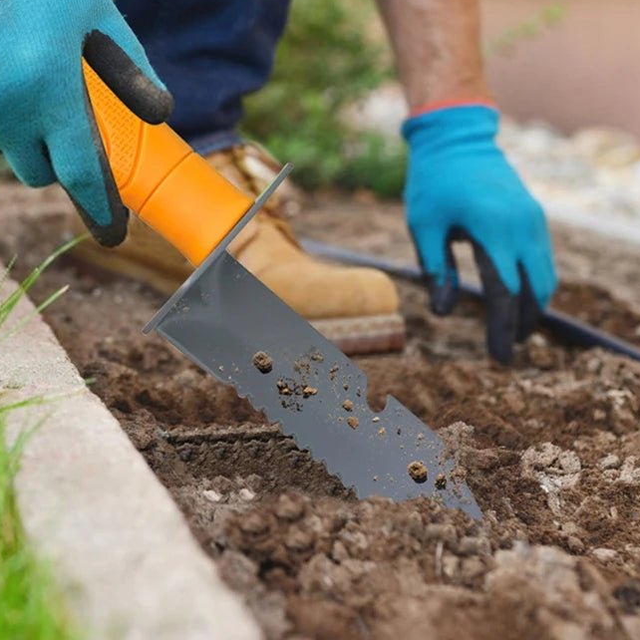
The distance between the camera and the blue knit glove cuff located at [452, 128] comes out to 1145 millimeters.
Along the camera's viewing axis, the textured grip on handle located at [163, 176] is 873 millimeters out.
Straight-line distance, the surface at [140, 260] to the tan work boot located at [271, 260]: 116 millimeters.
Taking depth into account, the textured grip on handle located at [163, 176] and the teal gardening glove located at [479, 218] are 309 millimeters apart.
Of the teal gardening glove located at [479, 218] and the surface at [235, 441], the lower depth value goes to the surface at [235, 441].
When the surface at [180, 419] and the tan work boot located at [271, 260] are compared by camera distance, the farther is the tan work boot located at [271, 260].
